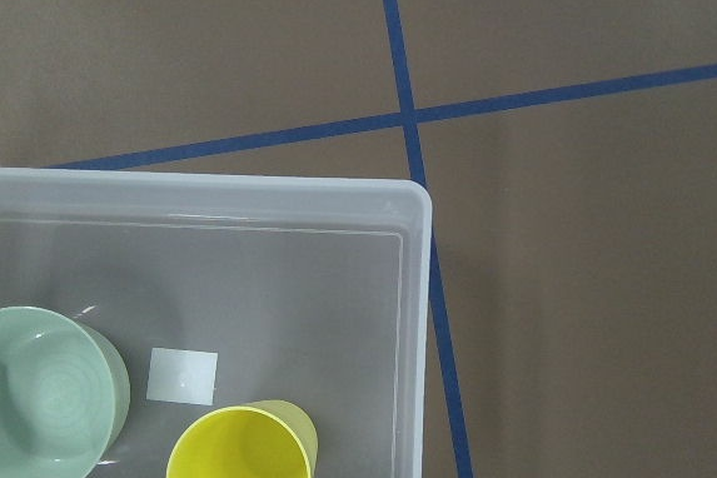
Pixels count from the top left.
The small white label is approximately 1.8 in in width.
